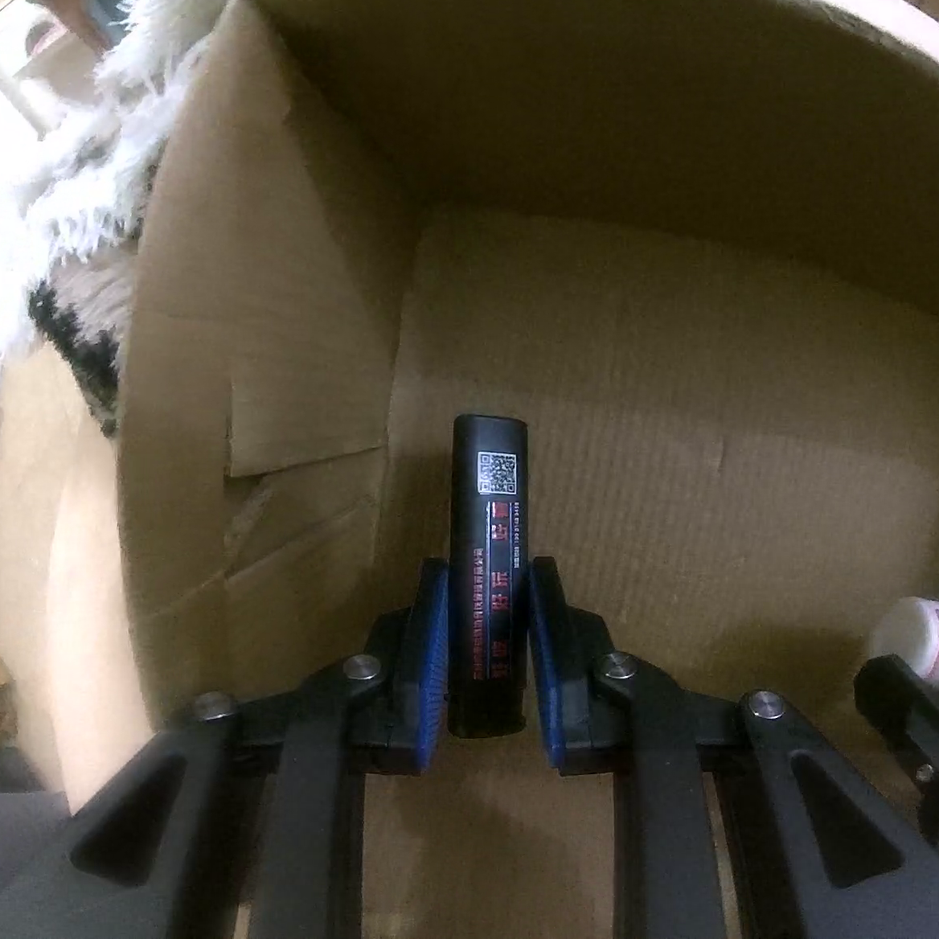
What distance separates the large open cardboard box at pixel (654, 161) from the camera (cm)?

9.4 centimetres.

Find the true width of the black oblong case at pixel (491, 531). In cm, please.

Probably around 1.9 centimetres.

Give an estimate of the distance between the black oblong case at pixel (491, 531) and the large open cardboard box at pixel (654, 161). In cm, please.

Around 9.4 centimetres, point to point.

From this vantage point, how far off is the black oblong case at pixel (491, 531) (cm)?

It's roughly 11.4 centimetres from the lens.

